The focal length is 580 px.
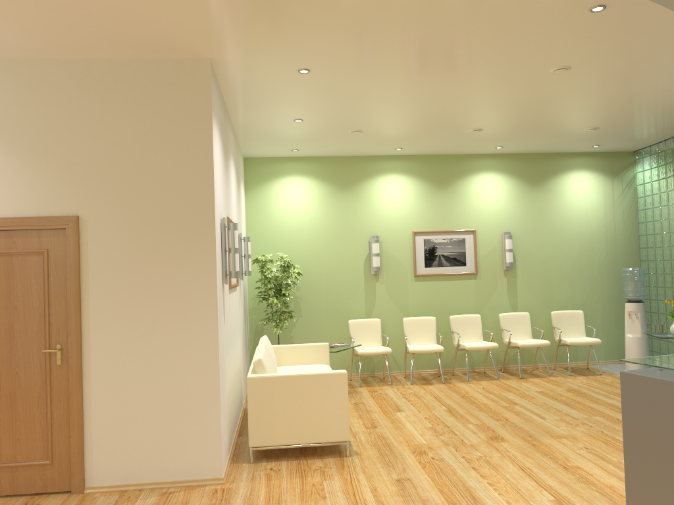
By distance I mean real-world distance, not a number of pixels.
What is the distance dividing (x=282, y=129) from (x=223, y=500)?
4.36 m

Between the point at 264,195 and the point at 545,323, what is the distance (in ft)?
15.6

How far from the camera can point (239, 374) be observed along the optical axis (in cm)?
654

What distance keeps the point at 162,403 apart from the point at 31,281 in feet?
4.50

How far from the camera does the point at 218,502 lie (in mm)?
4183

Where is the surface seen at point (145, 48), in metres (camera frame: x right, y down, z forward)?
(-1.44, -1.54, 4.39)

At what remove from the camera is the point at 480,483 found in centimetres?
436

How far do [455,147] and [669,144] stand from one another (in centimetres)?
305

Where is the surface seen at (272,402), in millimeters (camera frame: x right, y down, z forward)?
(-558, 1294, 5021)

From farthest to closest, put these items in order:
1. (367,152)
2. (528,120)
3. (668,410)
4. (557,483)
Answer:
(367,152), (528,120), (557,483), (668,410)

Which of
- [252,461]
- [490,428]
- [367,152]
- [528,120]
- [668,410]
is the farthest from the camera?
[367,152]

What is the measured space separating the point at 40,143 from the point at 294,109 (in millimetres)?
2593

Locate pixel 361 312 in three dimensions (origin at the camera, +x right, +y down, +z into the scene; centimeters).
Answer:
(36, 91, 881)

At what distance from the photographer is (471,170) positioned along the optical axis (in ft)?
29.7

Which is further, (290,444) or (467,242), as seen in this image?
(467,242)

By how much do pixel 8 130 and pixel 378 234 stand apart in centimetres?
544

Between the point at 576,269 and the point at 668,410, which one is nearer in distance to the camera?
the point at 668,410

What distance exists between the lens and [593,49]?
474 cm

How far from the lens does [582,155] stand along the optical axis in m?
9.23

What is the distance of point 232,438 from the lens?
5.50 meters

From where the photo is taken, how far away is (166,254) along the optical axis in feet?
15.0

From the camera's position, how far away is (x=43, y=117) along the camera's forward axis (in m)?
4.50
